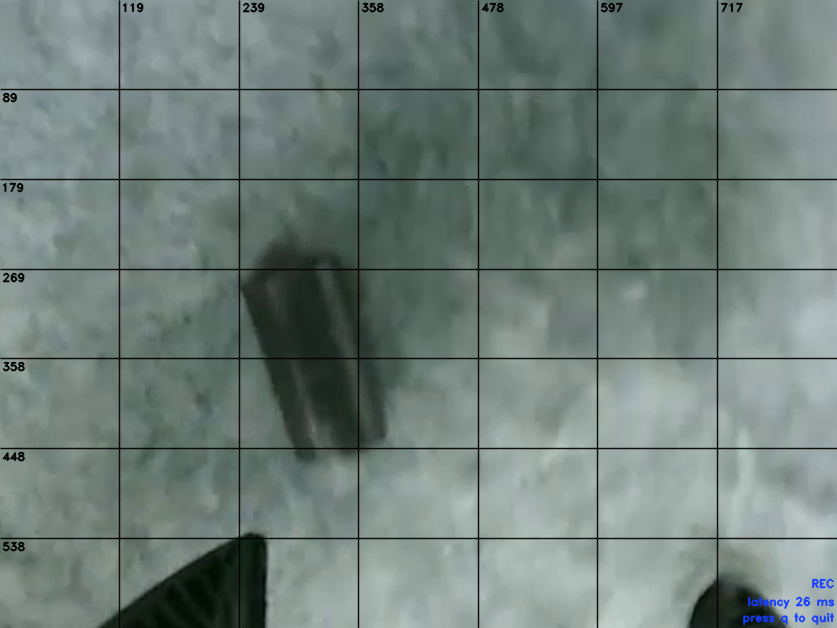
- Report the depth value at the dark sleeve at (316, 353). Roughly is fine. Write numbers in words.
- six inches
